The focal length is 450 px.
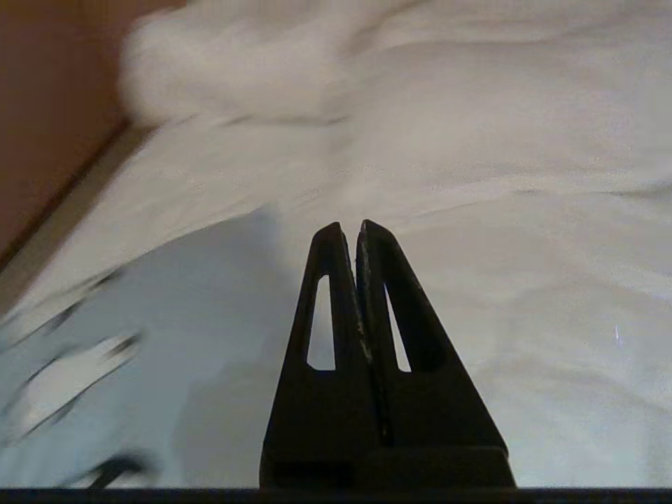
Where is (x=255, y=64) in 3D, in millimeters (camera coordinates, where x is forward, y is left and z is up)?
(879, 158, 368)

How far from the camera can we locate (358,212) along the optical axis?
0.749 m

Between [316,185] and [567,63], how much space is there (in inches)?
18.08

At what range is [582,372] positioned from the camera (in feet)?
1.685

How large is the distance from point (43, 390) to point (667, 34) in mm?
997

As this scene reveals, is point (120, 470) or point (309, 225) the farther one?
point (309, 225)

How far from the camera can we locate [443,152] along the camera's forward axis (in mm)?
749

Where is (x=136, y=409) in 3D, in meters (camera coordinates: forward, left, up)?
(0.325, 0.147, -0.116)

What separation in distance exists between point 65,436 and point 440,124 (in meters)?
0.658

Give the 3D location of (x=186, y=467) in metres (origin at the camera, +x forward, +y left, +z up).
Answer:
(0.283, 0.096, -0.138)

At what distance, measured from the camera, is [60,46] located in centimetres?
165.6

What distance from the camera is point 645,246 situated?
664 millimetres

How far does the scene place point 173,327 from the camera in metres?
0.380

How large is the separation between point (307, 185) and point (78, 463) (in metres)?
0.579

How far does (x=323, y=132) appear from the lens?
915 mm

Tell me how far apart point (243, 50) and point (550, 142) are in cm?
58.2

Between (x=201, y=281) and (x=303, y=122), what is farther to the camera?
(x=303, y=122)

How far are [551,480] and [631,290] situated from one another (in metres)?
0.308

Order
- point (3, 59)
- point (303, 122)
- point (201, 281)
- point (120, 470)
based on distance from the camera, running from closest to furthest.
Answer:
point (120, 470) < point (201, 281) < point (303, 122) < point (3, 59)

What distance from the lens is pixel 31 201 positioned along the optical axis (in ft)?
5.110

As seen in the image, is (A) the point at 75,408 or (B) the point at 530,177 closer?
(A) the point at 75,408

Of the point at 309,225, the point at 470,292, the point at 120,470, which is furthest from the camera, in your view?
the point at 309,225

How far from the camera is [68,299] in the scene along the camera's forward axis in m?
0.439
